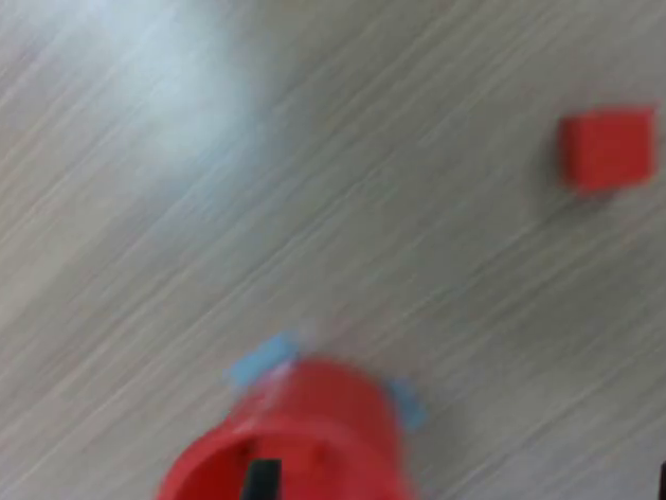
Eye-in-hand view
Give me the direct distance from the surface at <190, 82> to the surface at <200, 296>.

9.2cm

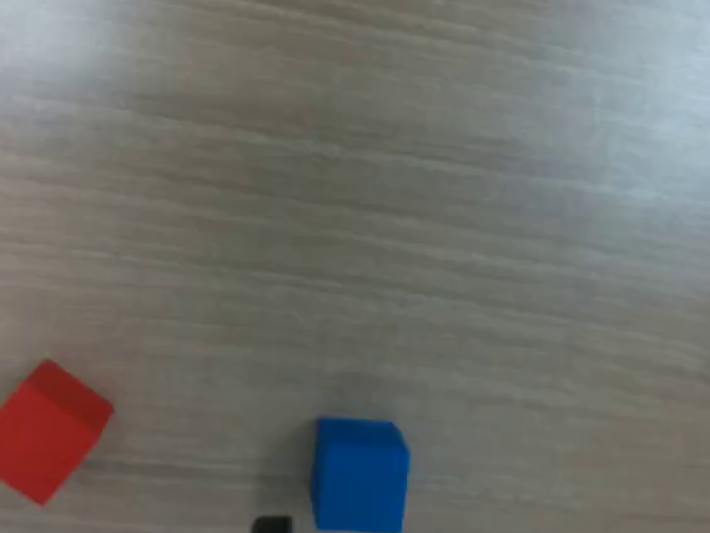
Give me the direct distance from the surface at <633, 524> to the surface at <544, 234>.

10.5cm

